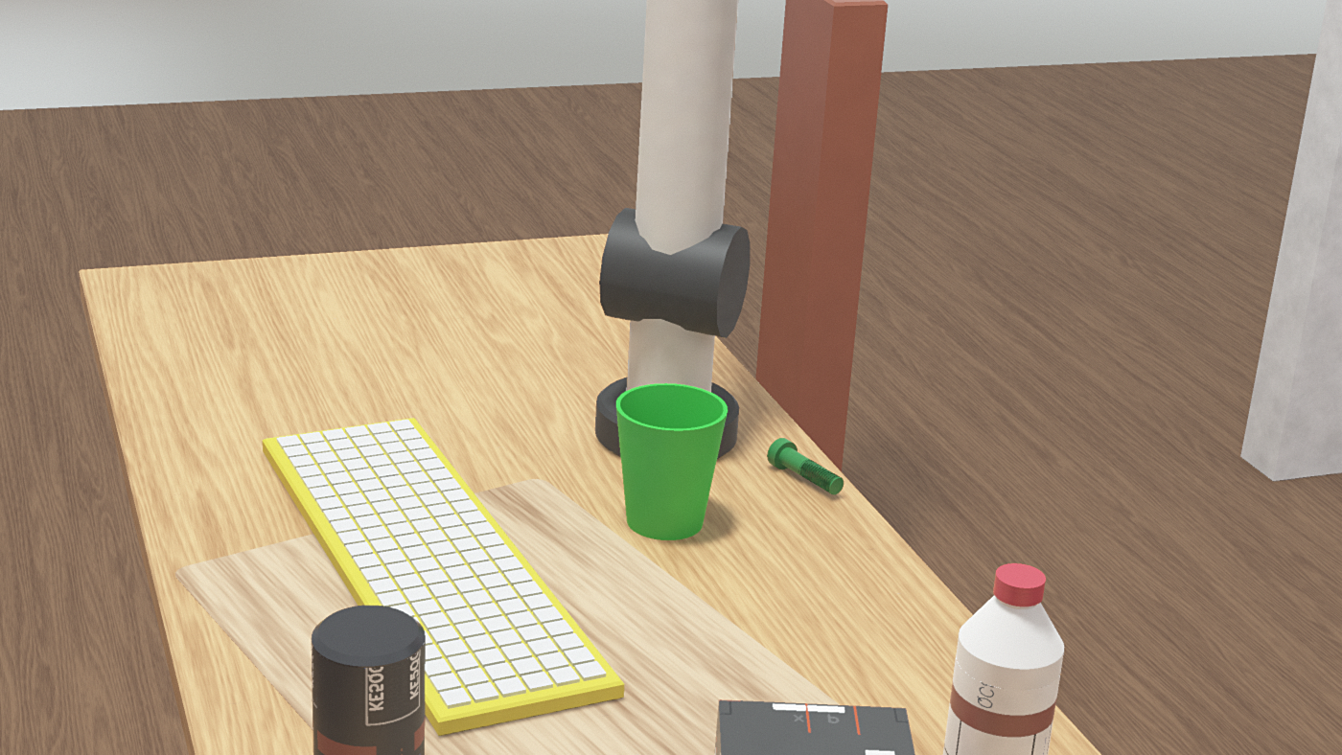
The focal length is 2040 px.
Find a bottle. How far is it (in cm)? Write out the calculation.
Position in the image: (1006, 672)
Edge pixels: (956, 655), (1060, 670)
Size in the image = √((1060 − 956)² + (670 − 655)²) = 105 px
Actual size ≈ 6.3 cm
Depth = focal length × actual size ÷ size in the image = 2040 × 6.3 ÷ 105 = 122.4 cm
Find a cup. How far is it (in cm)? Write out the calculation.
Position in the image: (668, 457)
Edge pixels: (671, 383), (671, 539)
Size in the image = 539 − 383 = 156 px
Actual size ≈ 12.3 cm
Depth = focal length × actual size ÷ size in the image = 2040 × 12.3 ÷ 156 = 160.8 cm
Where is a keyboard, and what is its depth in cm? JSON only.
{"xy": [441, 574], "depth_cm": 146.2}
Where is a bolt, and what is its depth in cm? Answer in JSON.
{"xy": [802, 466], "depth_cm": 165.7}
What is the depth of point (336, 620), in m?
1.196
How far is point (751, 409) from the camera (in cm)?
179.1
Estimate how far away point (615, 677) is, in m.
1.356
